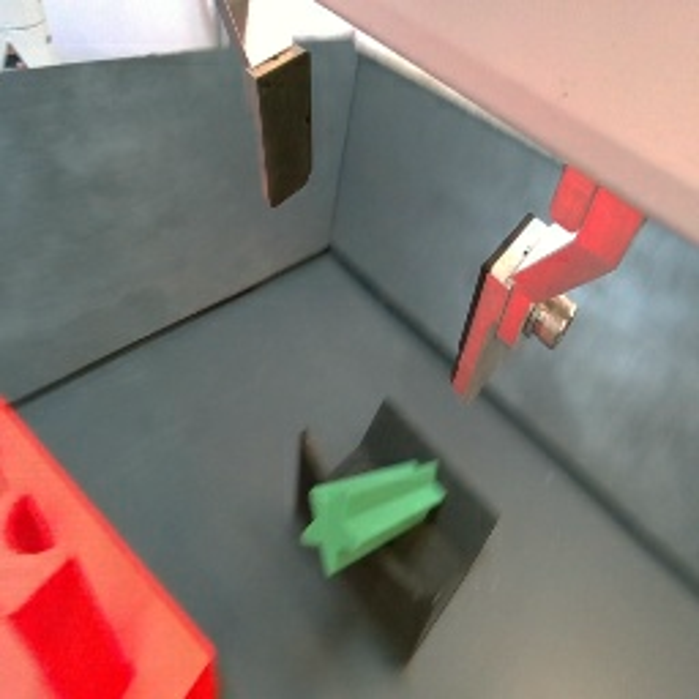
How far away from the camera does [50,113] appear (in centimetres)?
39.0

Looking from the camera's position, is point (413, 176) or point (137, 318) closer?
point (137, 318)

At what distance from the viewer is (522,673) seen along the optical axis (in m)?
0.299

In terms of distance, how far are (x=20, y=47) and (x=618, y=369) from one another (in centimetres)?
70.2

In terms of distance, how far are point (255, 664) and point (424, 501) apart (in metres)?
0.142

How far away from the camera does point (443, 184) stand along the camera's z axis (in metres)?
0.517

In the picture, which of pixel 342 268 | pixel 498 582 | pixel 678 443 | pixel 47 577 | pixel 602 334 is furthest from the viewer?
pixel 342 268

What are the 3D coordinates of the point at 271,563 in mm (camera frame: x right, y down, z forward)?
(-52, 119, 321)

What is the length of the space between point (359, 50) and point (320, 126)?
0.414ft

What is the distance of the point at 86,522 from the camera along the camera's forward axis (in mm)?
268

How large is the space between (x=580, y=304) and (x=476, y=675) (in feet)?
0.936

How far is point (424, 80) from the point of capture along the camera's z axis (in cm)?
55.8

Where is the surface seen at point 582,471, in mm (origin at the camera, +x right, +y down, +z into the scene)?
(229, 84, 402)

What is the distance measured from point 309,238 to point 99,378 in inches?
10.74

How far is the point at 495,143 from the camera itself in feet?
1.639

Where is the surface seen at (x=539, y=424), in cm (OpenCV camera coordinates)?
(19.7, 5.4, 42.4)

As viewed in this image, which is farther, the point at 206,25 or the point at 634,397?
the point at 206,25

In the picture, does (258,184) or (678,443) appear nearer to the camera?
(678,443)

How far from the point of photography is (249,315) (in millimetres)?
481

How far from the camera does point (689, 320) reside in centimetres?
38.8

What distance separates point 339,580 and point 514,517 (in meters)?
0.164

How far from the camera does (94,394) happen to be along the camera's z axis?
1.276ft

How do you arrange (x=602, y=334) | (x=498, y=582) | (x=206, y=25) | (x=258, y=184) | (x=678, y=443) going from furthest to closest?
1. (x=206, y=25)
2. (x=258, y=184)
3. (x=602, y=334)
4. (x=678, y=443)
5. (x=498, y=582)
